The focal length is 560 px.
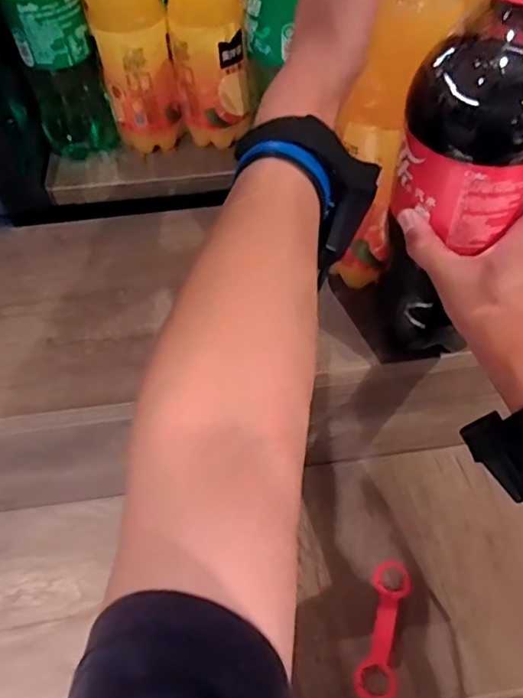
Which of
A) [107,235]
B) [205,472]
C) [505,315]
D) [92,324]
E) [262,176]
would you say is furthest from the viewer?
[107,235]

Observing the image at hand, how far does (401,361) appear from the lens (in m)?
0.529

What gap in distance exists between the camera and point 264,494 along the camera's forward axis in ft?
0.725

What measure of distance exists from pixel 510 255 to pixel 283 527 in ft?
0.897

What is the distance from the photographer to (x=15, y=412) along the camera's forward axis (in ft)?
1.698

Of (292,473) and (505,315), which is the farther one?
(505,315)

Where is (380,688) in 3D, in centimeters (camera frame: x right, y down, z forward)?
(11.7, 33.3, 53.6)

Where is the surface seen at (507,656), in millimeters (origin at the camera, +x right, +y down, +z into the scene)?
(253, 316, 559)

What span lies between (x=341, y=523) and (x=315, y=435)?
0.106m

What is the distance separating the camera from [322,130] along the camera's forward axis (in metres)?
0.344

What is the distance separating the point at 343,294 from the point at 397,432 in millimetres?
202

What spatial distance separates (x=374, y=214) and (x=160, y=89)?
1.133 ft

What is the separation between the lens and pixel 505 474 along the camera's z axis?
1.402ft

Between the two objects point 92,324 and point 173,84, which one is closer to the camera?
point 92,324

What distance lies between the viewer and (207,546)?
0.199 metres

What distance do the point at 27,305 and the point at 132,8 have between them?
1.123 feet

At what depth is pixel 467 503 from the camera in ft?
2.099

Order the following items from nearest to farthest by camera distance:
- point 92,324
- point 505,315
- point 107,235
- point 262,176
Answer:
point 262,176 → point 505,315 → point 92,324 → point 107,235

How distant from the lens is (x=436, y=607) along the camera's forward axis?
1.902ft

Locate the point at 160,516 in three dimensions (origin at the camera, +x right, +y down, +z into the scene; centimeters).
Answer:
(-3.8, 6.4, 21.3)

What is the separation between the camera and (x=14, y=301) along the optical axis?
0.601m

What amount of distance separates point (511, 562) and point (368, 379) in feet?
0.915

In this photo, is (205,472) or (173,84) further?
(173,84)
